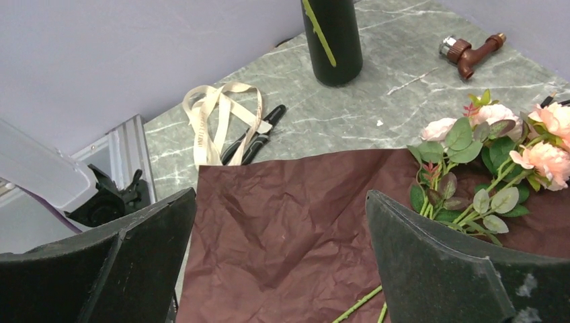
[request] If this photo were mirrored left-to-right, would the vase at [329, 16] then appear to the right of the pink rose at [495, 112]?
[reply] Yes
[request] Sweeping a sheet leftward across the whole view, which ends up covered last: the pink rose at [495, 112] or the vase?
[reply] The vase
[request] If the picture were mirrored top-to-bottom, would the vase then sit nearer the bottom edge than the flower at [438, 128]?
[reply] Yes
